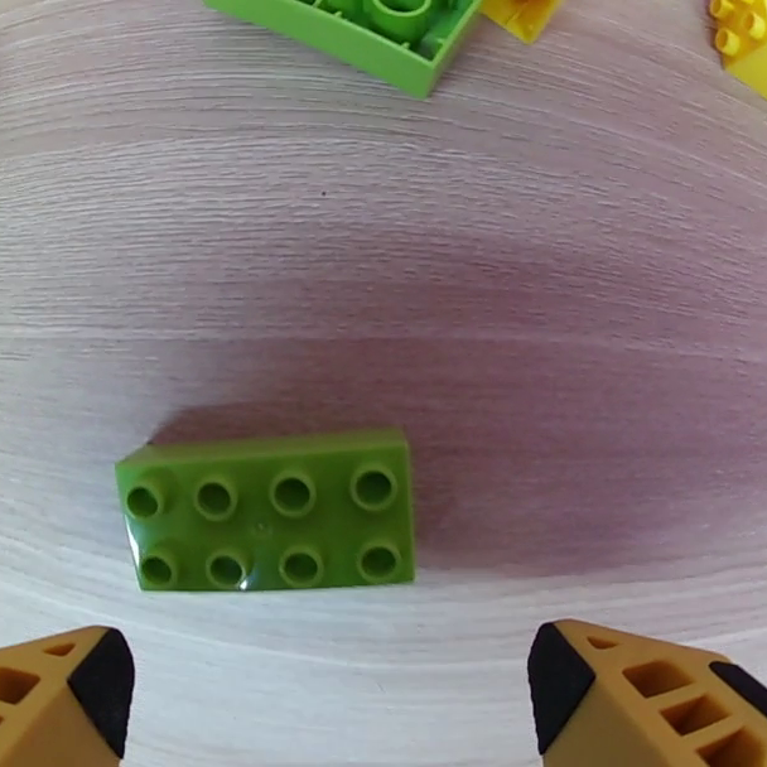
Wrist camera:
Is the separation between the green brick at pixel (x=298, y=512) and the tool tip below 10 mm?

nope

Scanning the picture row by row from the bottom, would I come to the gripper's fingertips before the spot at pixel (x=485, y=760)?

nope

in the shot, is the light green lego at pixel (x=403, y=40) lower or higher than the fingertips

higher

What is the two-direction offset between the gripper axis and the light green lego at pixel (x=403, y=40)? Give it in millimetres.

15 mm right; 110 mm up

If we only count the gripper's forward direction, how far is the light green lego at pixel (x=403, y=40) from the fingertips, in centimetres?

about 6.1 cm

